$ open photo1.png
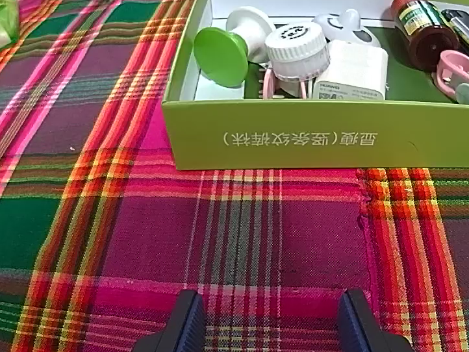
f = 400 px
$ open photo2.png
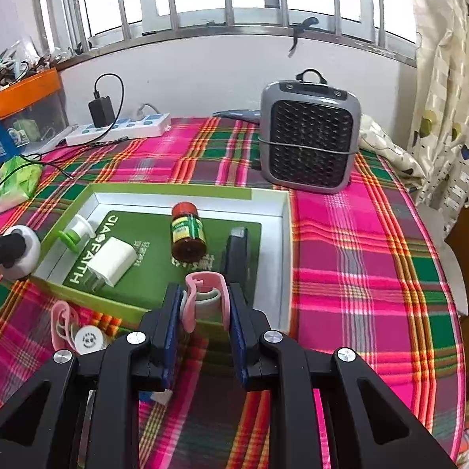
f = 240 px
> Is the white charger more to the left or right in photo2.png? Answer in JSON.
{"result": "left"}
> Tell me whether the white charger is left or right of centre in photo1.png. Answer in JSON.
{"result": "right"}
